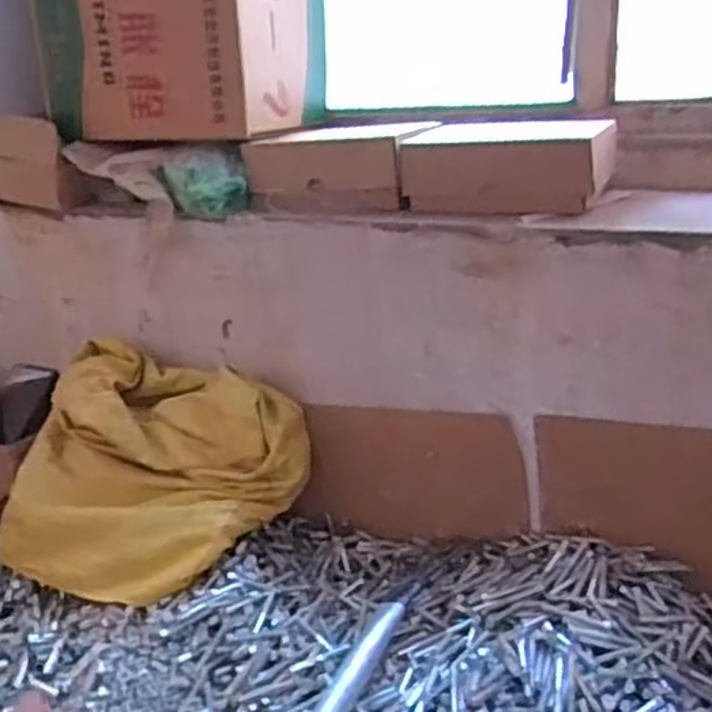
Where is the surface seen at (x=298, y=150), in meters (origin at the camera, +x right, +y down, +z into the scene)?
(-0.058, -0.209, 0.853)

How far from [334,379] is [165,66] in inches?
14.63

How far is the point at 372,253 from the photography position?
812 millimetres

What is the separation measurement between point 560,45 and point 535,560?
526 millimetres

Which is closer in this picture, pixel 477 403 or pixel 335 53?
pixel 477 403

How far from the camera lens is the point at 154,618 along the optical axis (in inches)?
31.20

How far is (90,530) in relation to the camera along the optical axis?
2.770 ft

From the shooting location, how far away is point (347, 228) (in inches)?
32.26

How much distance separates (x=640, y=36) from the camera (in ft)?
4.359

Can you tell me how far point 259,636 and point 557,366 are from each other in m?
0.363

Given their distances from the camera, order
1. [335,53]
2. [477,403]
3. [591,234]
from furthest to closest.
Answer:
[335,53]
[477,403]
[591,234]

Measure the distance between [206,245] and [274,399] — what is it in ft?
0.585

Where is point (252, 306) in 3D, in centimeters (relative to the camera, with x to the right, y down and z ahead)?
(-11.1, -5.2, 89.7)

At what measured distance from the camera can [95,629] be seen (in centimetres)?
82.0

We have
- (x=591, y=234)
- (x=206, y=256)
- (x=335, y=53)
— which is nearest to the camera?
(x=591, y=234)

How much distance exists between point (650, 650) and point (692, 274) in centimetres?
30.8

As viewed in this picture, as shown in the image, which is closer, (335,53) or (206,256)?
(206,256)

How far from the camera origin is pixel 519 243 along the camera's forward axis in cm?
74.4

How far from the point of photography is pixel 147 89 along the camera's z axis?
2.950 ft

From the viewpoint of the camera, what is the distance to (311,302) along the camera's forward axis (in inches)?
34.02

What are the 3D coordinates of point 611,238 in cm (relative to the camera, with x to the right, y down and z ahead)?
(21.7, -9.9, 70.9)

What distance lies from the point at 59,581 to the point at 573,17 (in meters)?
0.785
